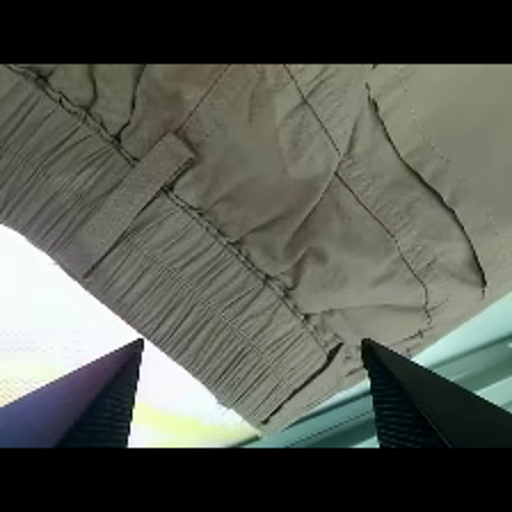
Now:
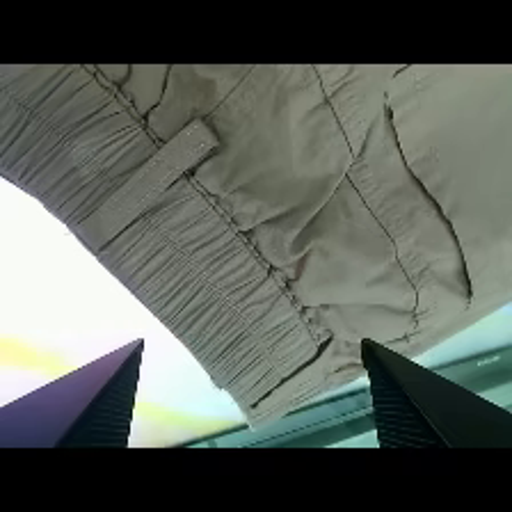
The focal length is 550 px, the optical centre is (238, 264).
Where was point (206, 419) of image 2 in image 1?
[226, 425]
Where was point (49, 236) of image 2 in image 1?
[39, 265]
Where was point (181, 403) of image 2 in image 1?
[198, 412]
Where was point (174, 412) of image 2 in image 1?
[192, 422]
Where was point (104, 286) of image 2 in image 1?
[102, 307]
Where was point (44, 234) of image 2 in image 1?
[35, 263]
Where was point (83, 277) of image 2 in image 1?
[80, 301]
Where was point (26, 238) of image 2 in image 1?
[17, 270]
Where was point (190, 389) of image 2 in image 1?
[205, 398]
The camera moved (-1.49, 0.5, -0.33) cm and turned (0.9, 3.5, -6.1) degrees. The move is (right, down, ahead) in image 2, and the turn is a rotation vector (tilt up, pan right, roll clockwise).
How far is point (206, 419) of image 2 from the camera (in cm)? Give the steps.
Match in image 1: (226, 425)
Lens distortion: small
Corrected for the turn = (226, 425) rotated by (-0.9, -3.5, 6.1) degrees = (175, 431)
Parallax in x = 175 - 206 = -31 px
Pixels from centre = 175 - 238 = -63 px
Depth = (focal length * move right - pixels from centre * move ahead) / parallax = (550 * (-1.49) - (-63) * (-0.33)) / (-31) = (-819.5 - 20.79) / (-31) = -840.29 / (-31) = 27.1 cm
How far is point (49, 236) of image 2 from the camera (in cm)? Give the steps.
Match in image 1: (39, 265)
Lens distortion: small
Corrected for the turn = (39, 265) rotated by (-0.9, -3.5, 6.1) degrees = (1, 250)
Parallax in x = 1 - 49 = -48 px
Pixels from centre = 1 - 238 = -237 px
Depth = (focal length * move right - pixels from centre * move ahead) / parallax = (550 * (-1.49) - (-237) * (-0.33)) / (-48) = (-819.5 - 78.21) / (-48) = -897.71 / (-48) = 18.7 cm
